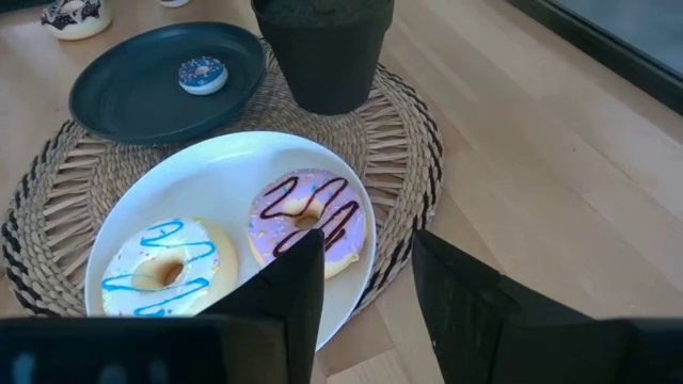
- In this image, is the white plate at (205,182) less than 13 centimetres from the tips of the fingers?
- no
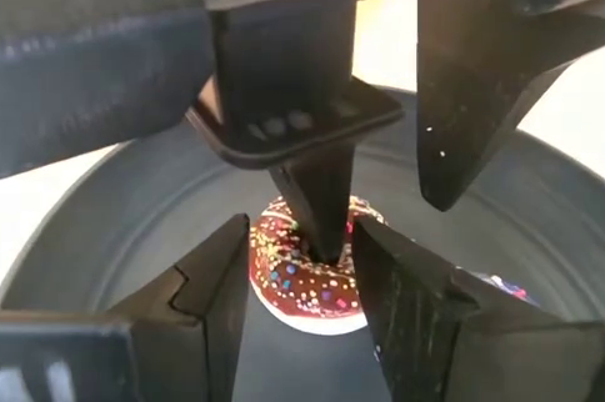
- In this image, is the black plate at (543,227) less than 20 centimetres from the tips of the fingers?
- yes
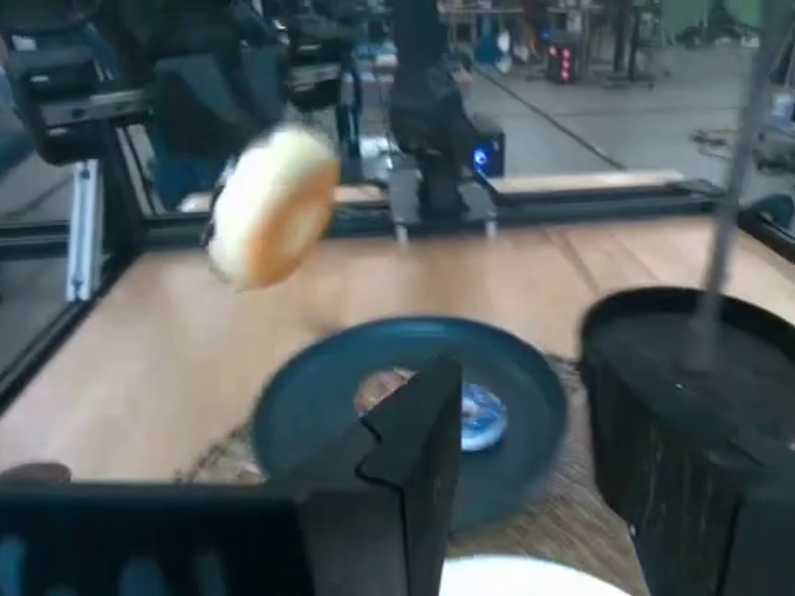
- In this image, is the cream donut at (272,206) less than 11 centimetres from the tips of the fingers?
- no
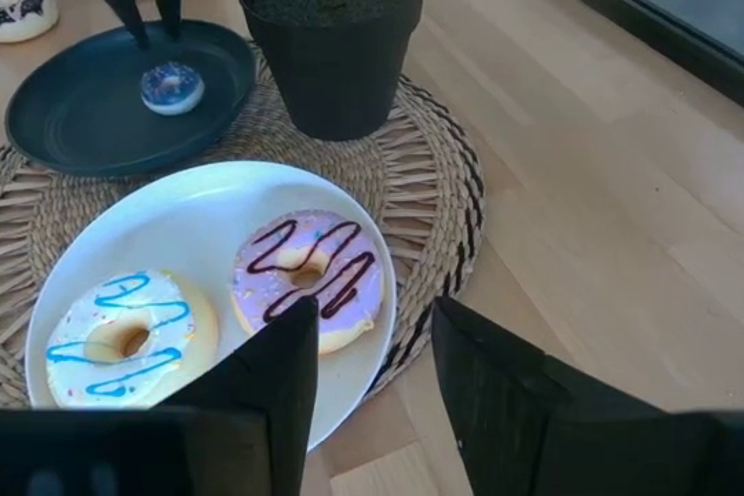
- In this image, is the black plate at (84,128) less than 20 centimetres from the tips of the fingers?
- no
